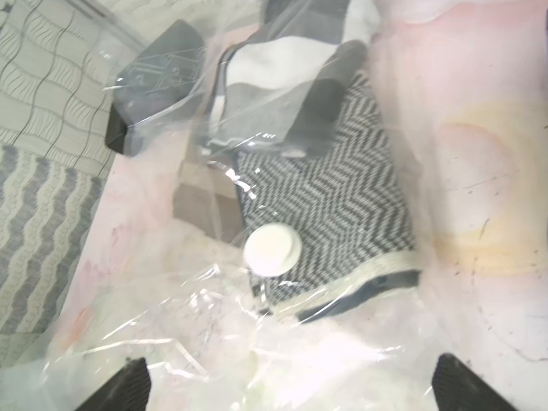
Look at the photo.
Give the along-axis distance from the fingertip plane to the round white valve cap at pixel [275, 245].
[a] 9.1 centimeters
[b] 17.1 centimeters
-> b
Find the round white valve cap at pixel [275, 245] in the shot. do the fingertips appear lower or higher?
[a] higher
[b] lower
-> b
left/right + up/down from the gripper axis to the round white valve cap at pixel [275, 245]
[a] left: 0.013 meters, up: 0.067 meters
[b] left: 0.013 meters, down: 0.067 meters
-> b
